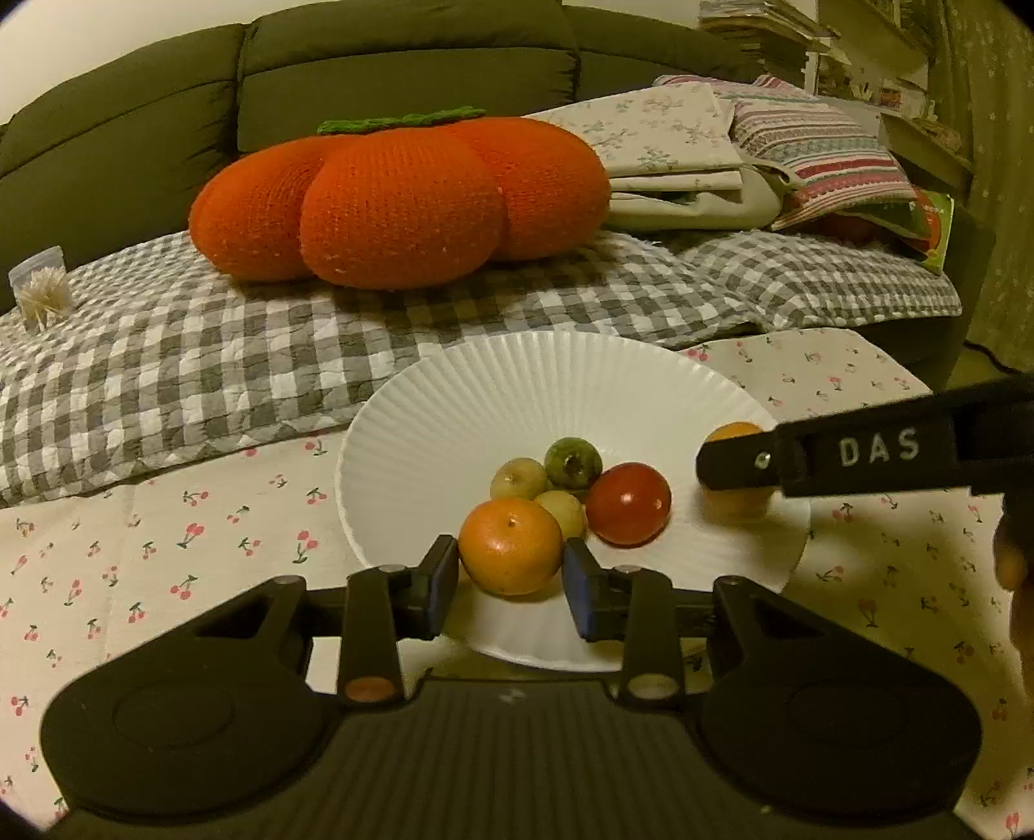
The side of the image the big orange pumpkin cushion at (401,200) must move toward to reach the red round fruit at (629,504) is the right.
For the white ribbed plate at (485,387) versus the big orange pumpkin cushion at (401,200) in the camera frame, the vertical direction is down.
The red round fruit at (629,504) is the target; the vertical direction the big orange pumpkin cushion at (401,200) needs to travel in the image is down.
